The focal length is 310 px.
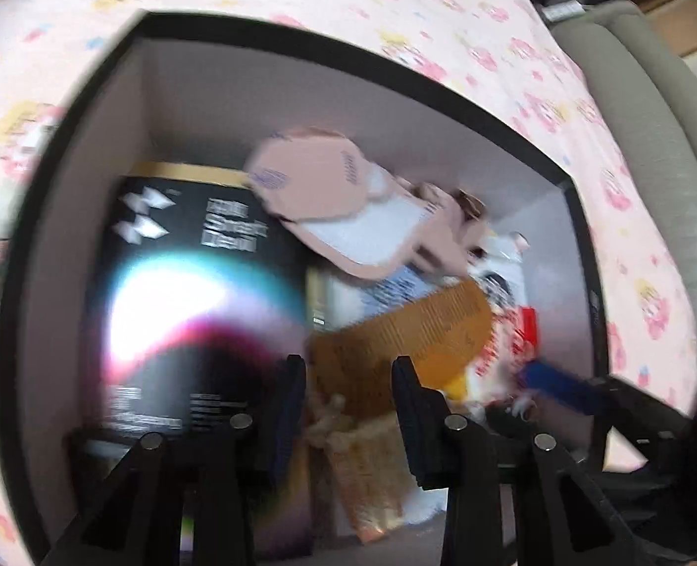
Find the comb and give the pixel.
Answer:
(398,345)

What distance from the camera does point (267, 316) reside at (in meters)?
0.133

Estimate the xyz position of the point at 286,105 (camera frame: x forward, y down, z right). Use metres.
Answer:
(0.145, -0.097, -0.033)

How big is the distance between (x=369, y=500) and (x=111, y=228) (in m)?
0.176

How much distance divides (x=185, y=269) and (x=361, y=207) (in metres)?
0.090

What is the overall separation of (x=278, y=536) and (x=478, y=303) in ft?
0.552

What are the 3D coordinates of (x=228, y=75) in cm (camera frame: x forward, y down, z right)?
(11.8, -10.4, -6.0)

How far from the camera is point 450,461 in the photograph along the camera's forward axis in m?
0.066

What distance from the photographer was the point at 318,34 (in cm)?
10.4

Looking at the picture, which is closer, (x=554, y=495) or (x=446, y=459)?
(x=554, y=495)

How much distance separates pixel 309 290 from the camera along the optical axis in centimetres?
14.6

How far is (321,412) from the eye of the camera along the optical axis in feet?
0.408

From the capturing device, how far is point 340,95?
14.0 centimetres

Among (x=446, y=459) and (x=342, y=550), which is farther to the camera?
(x=342, y=550)

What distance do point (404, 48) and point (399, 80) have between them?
239 millimetres

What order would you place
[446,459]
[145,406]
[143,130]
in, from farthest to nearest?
[143,130] → [145,406] → [446,459]

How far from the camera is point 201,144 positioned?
0.536 ft

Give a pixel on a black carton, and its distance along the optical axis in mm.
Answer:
[190, 286], 121 mm

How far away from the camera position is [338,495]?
11.9 centimetres
